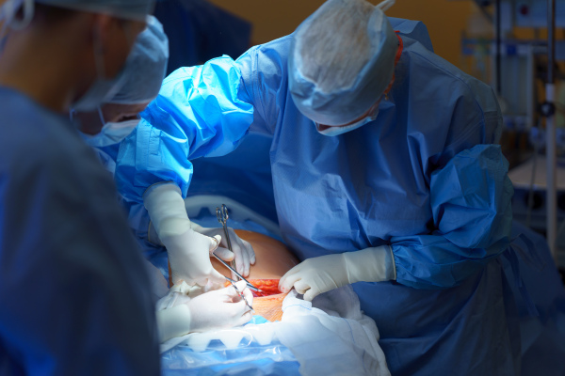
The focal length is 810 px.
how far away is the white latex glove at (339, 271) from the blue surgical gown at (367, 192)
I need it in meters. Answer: 0.19 meters
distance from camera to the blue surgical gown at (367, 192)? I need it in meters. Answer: 1.78 meters
